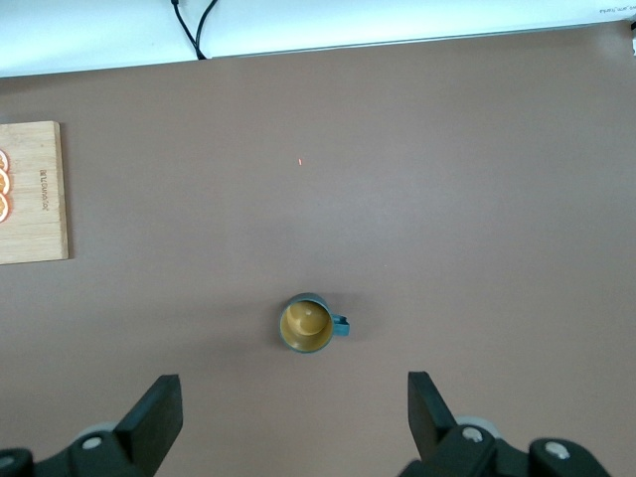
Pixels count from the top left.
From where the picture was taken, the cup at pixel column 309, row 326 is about 65.4 cm away.
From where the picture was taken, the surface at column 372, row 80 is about 66.1 cm away.
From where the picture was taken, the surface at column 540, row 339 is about 65.8 cm away.
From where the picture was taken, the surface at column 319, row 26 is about 65.8 cm away.
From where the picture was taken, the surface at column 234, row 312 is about 66.1 cm away.
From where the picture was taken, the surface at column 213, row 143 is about 66.2 cm away.
